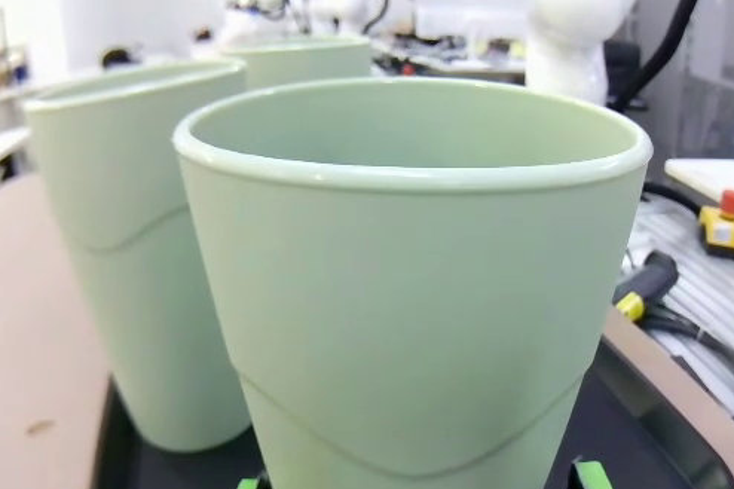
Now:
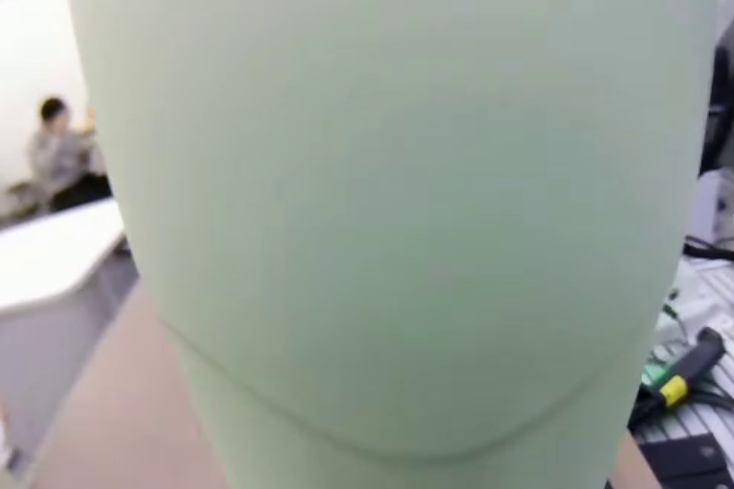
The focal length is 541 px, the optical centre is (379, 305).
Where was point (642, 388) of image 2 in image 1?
hidden
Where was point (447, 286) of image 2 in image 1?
out of view
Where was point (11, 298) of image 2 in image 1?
out of view
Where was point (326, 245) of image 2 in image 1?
out of view
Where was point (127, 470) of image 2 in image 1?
out of view
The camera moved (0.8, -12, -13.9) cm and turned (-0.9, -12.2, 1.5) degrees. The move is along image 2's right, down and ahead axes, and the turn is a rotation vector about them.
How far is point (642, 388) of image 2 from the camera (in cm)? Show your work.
Same point in image 1: hidden, so can't triangulate
Depth by eye ≈ 61.9 cm
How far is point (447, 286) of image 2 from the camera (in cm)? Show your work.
Same point in image 1: out of view, so can't triangulate
Depth by eye ≈ 6.6 cm
